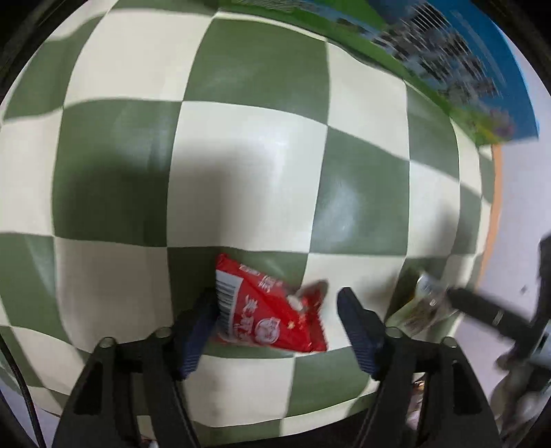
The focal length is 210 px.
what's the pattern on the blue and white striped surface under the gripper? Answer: It isn't blue and white stripes, it's green and cream checks.
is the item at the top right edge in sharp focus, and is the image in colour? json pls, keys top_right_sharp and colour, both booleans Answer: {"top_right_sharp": false, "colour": true}
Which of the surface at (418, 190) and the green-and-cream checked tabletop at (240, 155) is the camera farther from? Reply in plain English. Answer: The surface at (418, 190), by depth.
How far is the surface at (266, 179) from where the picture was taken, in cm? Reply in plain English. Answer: Estimated at 10.5 centimeters.
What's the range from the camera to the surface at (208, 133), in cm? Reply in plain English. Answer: I'd say 9.3 centimeters.
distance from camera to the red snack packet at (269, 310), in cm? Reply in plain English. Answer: Estimated at 9.7 centimeters.
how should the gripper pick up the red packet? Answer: Close the fingers gently on its sides so the thin wrapper and whatever's inside don't get crushed.
